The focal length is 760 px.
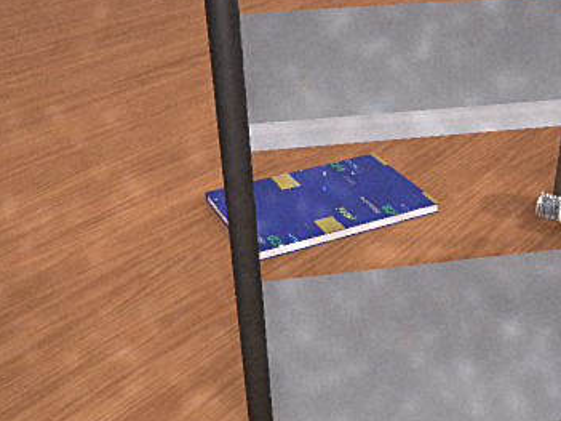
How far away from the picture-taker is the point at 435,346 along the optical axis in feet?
2.00

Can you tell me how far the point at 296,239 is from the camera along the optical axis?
2.562 feet

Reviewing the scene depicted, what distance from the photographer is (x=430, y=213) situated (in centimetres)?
83.4

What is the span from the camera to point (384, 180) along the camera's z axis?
0.89 meters

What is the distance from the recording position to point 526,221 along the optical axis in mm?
809

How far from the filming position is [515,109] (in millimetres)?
408

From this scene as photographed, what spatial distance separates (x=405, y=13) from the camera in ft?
1.89

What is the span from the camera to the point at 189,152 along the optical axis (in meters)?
1.01
